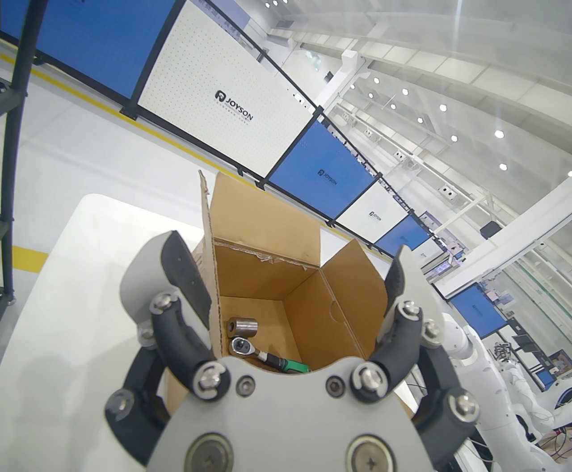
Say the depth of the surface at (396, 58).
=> Maybe 507.2 cm.
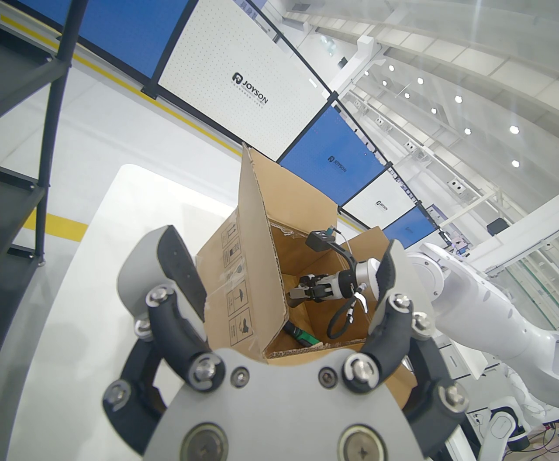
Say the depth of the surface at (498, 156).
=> Maybe 472.5 cm.
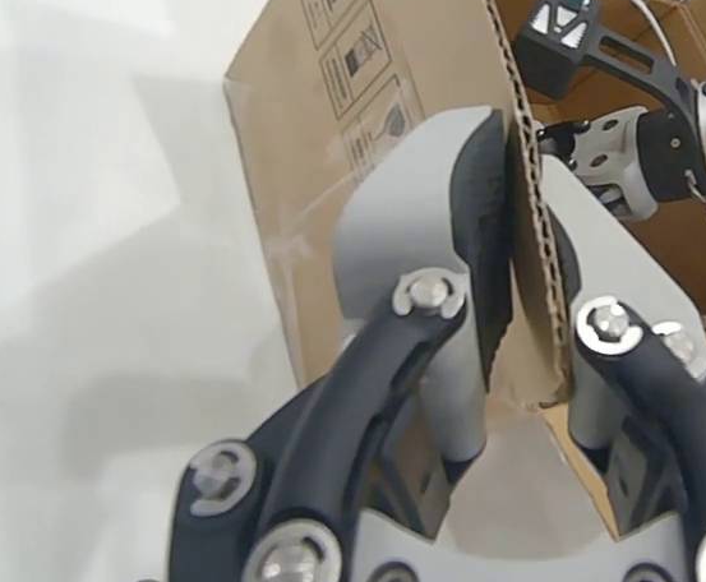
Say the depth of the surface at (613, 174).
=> Maybe 31.8 cm.
